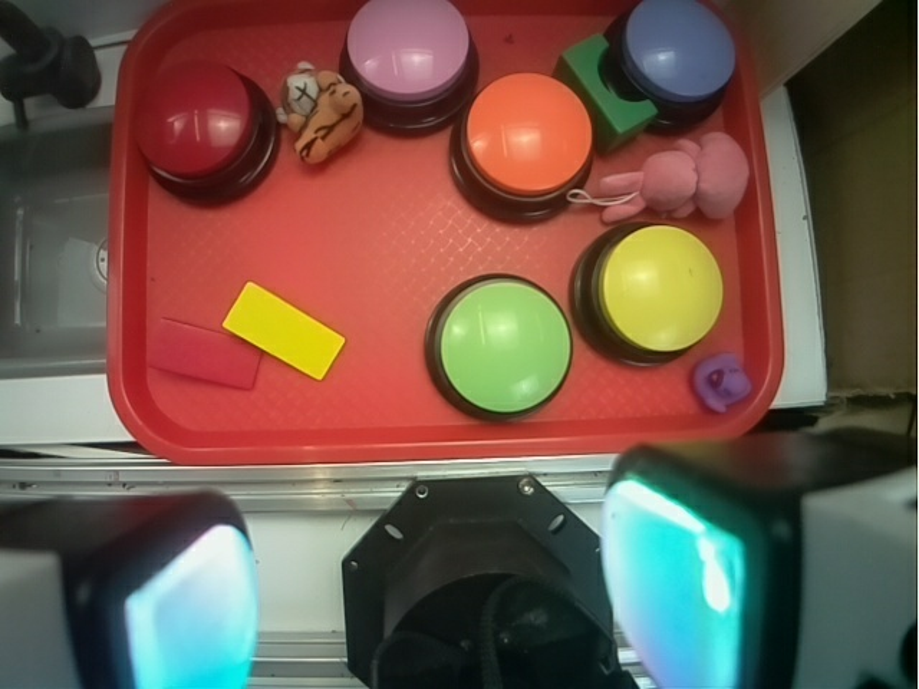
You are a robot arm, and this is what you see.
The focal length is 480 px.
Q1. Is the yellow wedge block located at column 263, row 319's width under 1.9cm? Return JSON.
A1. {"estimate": false}

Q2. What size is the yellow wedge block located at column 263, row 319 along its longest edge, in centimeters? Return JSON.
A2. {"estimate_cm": 6.3}

